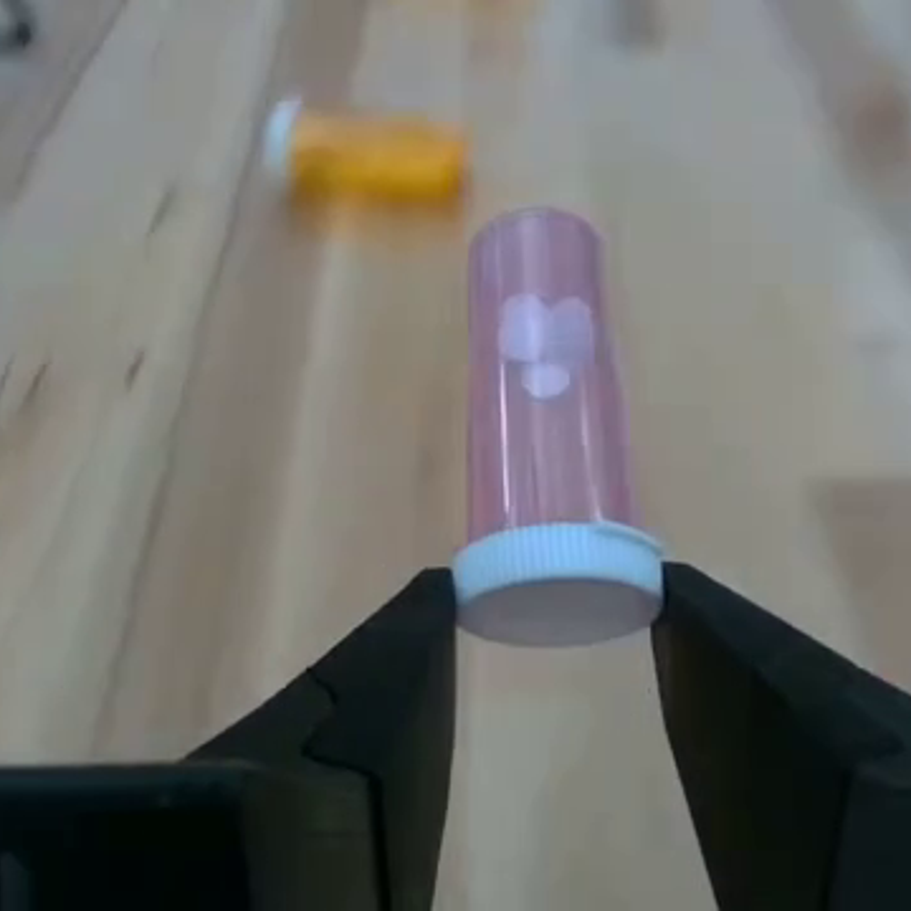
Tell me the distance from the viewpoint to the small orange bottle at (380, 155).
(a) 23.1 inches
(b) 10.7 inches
b

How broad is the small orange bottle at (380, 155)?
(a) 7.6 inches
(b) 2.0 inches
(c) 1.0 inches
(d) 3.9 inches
c

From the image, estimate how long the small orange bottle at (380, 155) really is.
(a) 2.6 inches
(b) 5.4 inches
a

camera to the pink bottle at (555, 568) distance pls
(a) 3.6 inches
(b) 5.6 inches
a

